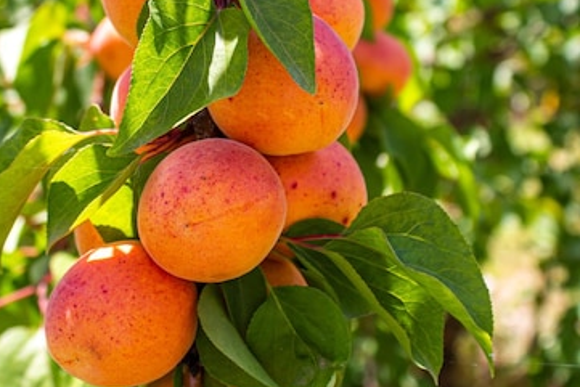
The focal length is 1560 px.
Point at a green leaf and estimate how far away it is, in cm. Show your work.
Pixel: (182, 63)
Endpoints: (124, 154), (216, 7)
Apparent size = √((216 - 124)² + (154 - 7)²) = 173 px
True size ≈ 5.1 cm
Distance from the camera = focal length × true size / apparent size = 1560 × 5.1 / 173 = 46.0 cm
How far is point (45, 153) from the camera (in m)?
0.496
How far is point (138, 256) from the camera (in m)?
0.490
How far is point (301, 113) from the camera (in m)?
0.484
